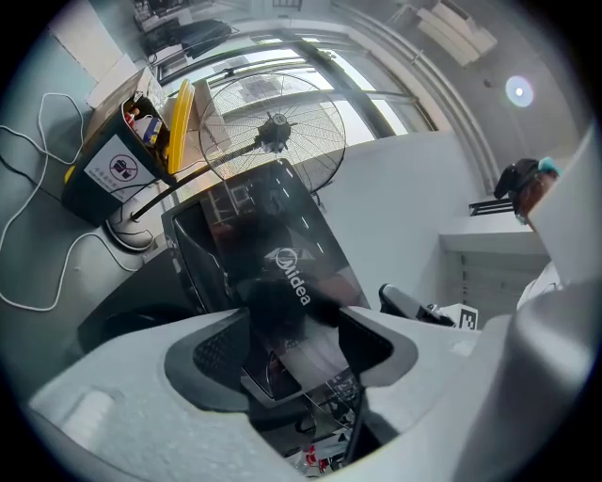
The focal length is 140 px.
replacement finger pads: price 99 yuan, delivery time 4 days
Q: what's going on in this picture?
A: a fisheye view from a gripper shows its jaws in front of a shiny black midea appliance, with a big fan, a bin and a window behind it.
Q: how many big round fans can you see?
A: just one
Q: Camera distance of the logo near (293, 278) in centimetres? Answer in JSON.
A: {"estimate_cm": 9.7}
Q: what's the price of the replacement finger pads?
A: 99 yuan
